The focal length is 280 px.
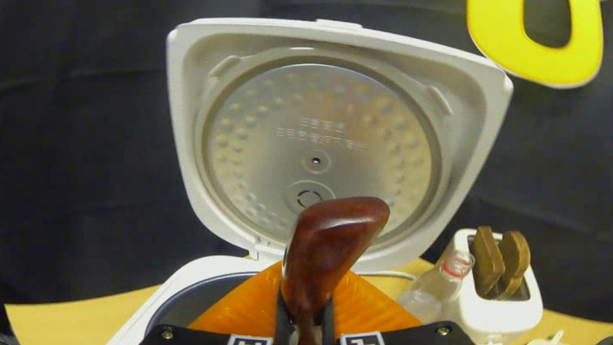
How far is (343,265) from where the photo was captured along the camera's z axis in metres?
0.087

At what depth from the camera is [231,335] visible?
2.86 inches

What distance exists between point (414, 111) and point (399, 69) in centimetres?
3.2

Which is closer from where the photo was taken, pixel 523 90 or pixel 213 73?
pixel 213 73

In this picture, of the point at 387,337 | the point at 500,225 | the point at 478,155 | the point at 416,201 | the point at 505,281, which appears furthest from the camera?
the point at 500,225

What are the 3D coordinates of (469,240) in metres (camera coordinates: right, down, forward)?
(0.237, 0.118, 0.336)

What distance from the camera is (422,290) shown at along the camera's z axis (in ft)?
0.826

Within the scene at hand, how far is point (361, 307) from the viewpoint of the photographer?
9.7 centimetres

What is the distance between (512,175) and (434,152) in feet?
1.320

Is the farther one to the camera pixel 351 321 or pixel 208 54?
pixel 208 54

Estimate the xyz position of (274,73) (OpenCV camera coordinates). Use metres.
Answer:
(-0.021, -0.073, 0.167)

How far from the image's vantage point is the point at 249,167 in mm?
220

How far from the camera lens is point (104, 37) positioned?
0.518 metres

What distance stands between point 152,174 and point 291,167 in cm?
75.7

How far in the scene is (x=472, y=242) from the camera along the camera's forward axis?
328 millimetres

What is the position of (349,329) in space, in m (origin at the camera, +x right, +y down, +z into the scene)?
(0.016, 0.065, 0.083)

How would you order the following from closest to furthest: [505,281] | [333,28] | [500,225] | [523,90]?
[333,28]
[505,281]
[523,90]
[500,225]

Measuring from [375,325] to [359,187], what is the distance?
134 mm

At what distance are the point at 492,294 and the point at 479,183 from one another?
0.307m

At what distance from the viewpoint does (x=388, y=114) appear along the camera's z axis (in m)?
0.170

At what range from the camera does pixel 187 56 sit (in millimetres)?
164

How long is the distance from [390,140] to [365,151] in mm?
20
